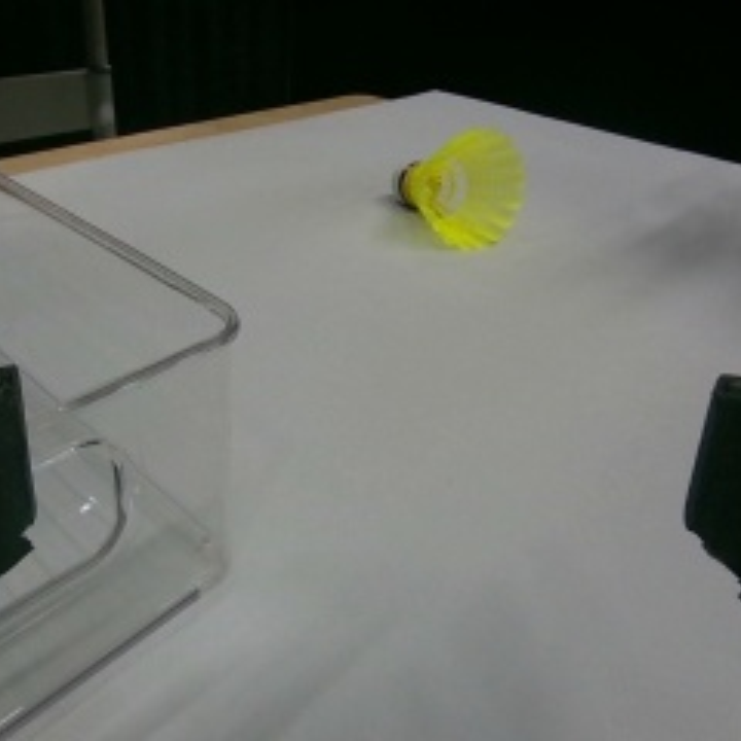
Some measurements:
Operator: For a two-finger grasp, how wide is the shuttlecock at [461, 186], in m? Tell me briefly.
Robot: The shuttlecock at [461, 186] measures 0.06 metres across.
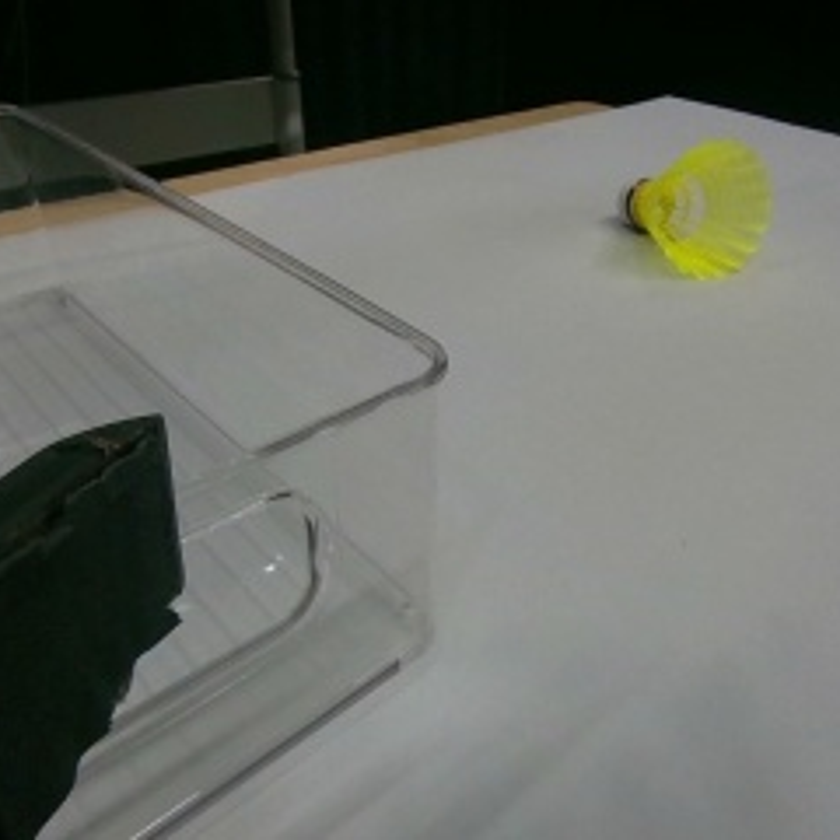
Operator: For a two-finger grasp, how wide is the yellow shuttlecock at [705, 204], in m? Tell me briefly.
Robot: The yellow shuttlecock at [705, 204] measures 0.06 metres across.
